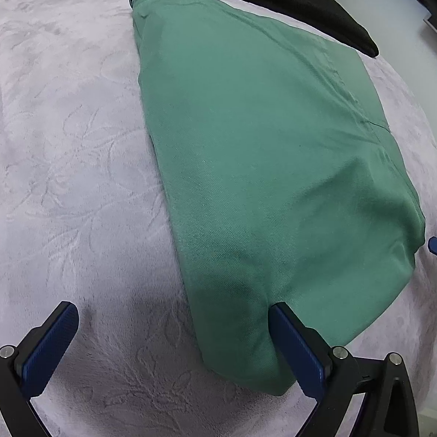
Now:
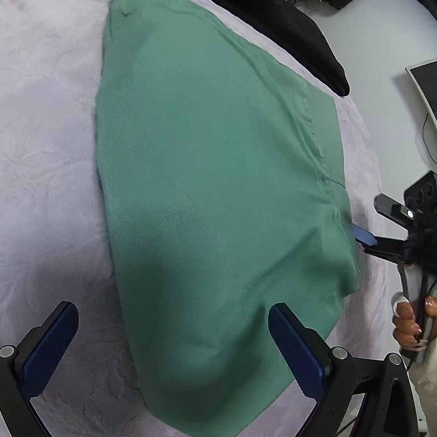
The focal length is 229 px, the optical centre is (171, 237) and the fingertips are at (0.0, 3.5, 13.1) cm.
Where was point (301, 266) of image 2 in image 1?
[351, 201]
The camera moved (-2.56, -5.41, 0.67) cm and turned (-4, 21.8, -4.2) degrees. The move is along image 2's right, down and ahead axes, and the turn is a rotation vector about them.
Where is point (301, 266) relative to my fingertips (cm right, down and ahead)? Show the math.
In image 1: (351, 201)
Lens distortion: too large to triangulate
Estimated depth ≈ 15.8 cm
Right of the camera ≈ 10.2 cm
Down from the camera ≈ 2.3 cm
Offset = (right, down, depth) - fingertips = (10.2, 2.3, 15.8) - (0.0, 3.5, 13.1) = (10.2, -1.2, 2.7) cm
Would the fingertips close on that exact spot? no
